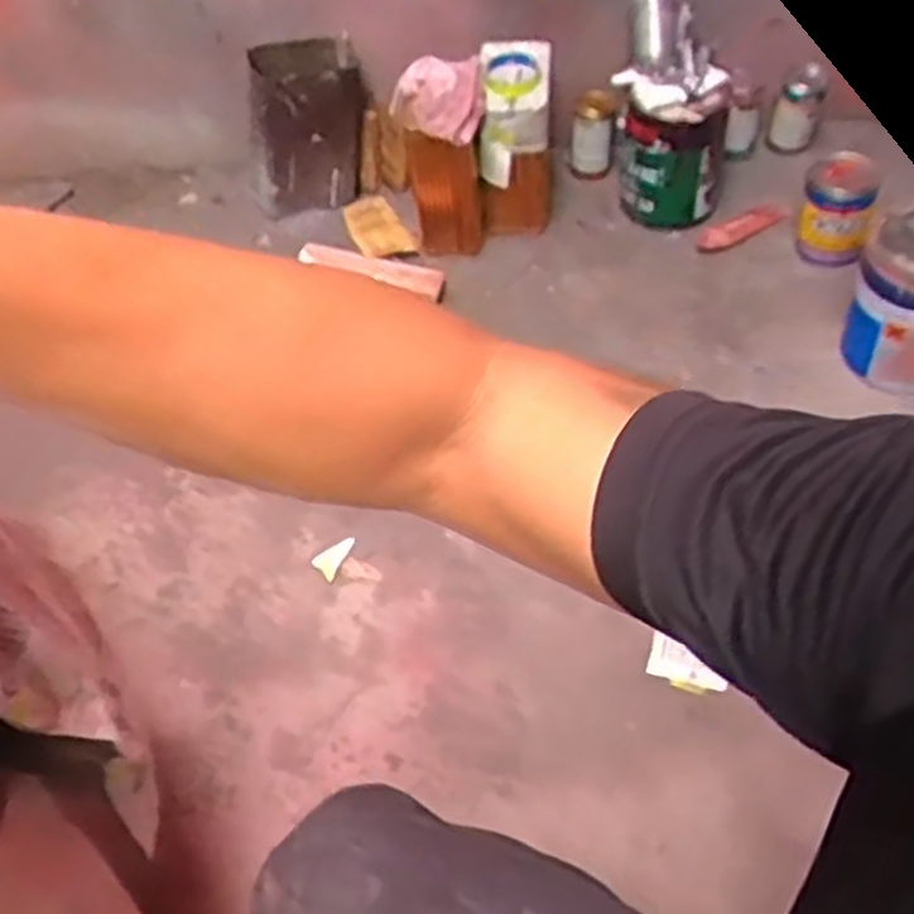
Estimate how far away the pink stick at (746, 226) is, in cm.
152.8
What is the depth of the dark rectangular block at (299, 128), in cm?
155.0
